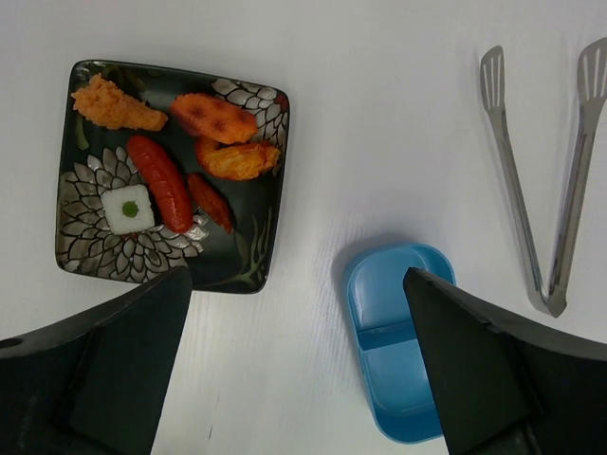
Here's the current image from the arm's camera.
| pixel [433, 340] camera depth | 122 millimetres |
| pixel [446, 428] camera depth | 112 millimetres |
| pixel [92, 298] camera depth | 357 millimetres |
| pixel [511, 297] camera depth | 386 millimetres |
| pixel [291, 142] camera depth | 359 millimetres |
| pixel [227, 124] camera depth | 322 millimetres |
